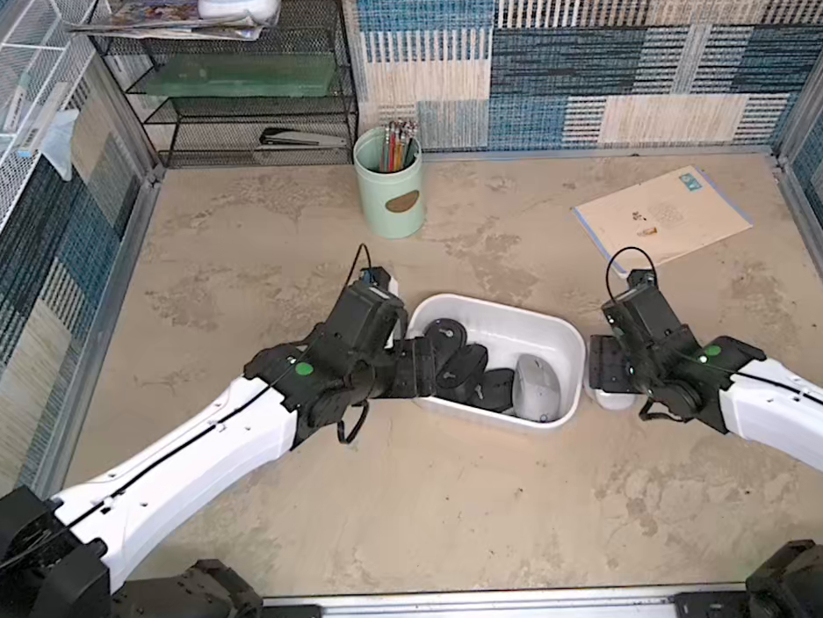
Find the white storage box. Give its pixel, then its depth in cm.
(507, 331), 97.3 cm
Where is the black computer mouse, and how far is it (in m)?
(493, 391), 0.913 m
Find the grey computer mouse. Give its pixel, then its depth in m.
(537, 390), 0.889 m
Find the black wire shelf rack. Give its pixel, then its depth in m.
(235, 67), 1.096 m
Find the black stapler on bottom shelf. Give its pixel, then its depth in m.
(270, 136), 1.120 m
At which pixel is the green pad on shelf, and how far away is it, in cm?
(176, 75), 100.7 cm
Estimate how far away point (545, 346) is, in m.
0.973
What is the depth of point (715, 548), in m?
0.812
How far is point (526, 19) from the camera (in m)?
1.059
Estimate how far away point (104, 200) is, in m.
1.124
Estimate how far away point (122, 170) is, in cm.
118.8
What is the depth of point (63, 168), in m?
0.792
